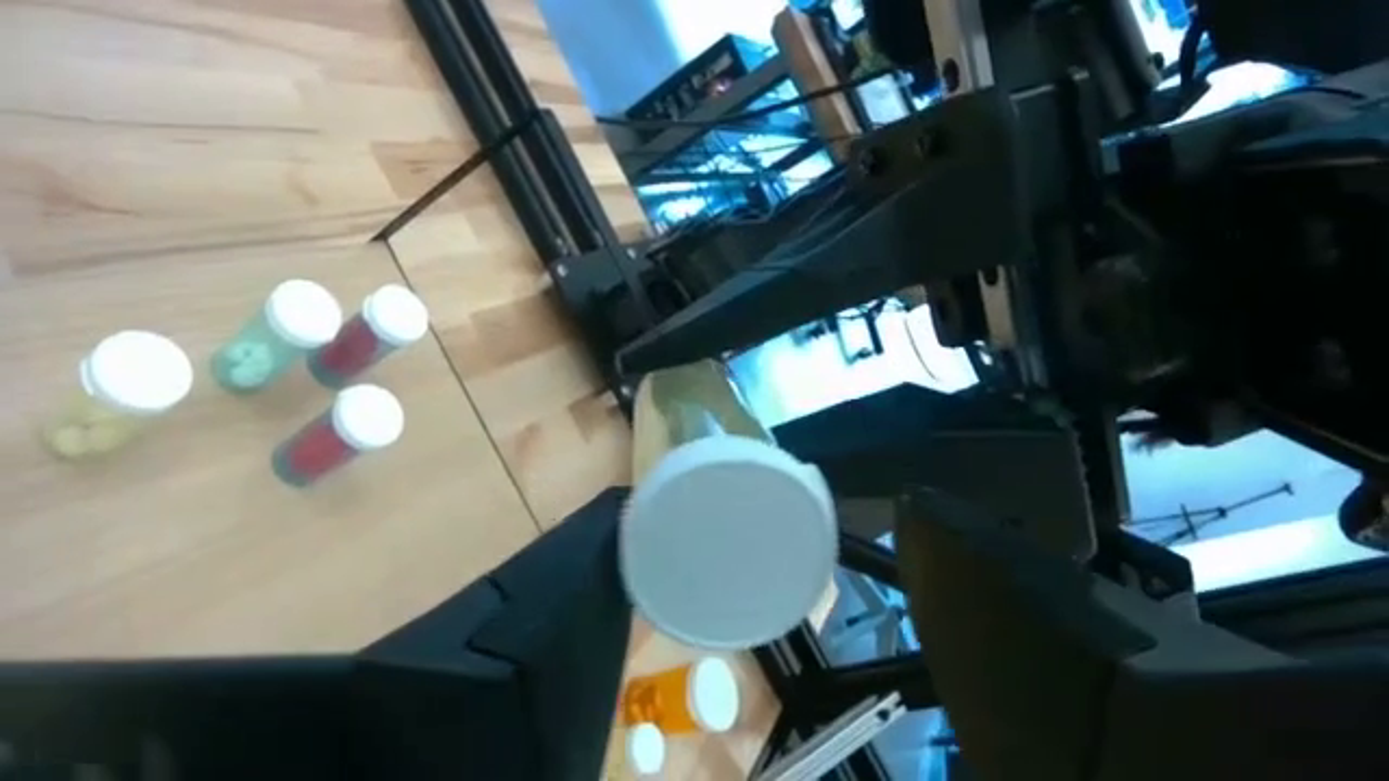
> To check whether a tray fits between them, you run a ruler from the white cap @ x=730, y=532 toward the white-capped yellow bottle @ x=137, y=367. Which way in the picture does it point, right or left?
left
> Which way should a wrist camera swing, right or left, to re-center its view from the white cap @ x=730, y=532 to the white-capped yellow bottle @ x=137, y=367?
left
